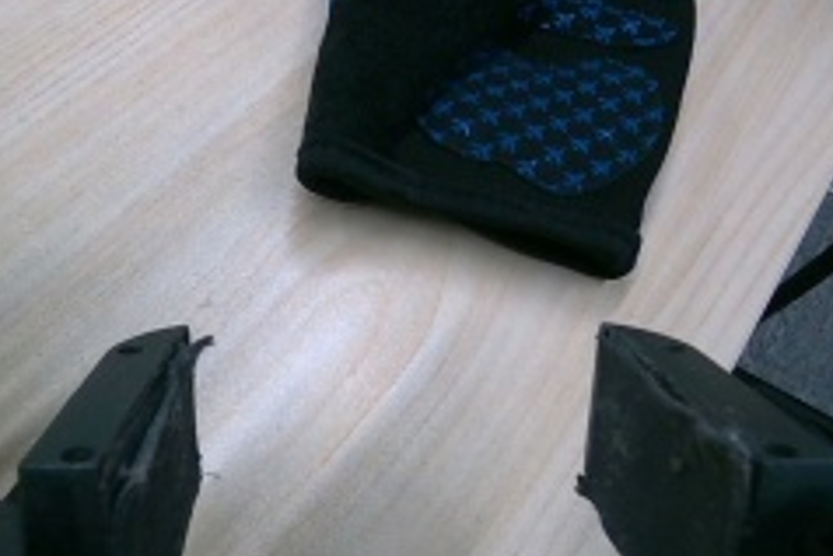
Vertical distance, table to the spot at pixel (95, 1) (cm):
0.0
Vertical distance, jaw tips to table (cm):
2.0
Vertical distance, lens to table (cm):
12.1
